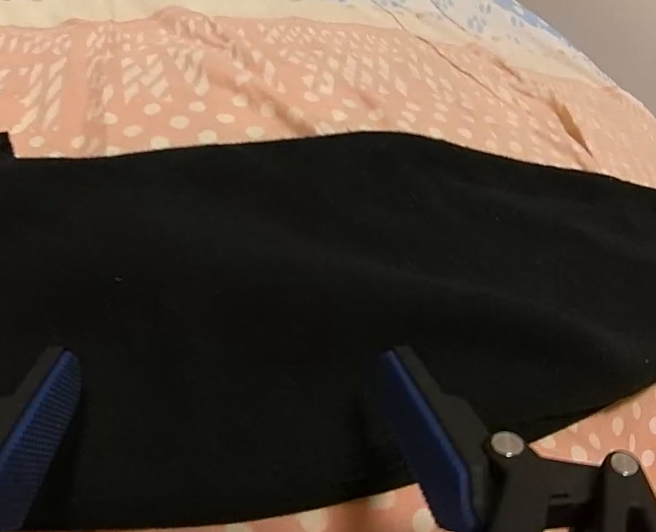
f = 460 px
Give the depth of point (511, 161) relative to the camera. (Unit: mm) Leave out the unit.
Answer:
253
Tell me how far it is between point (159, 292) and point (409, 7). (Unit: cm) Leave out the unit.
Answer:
48.6
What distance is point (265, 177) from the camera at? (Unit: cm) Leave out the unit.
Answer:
19.3
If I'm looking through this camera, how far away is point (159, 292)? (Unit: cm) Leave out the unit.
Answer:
15.7
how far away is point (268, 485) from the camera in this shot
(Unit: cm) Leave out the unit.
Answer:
13.3
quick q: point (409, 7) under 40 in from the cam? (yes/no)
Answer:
Yes
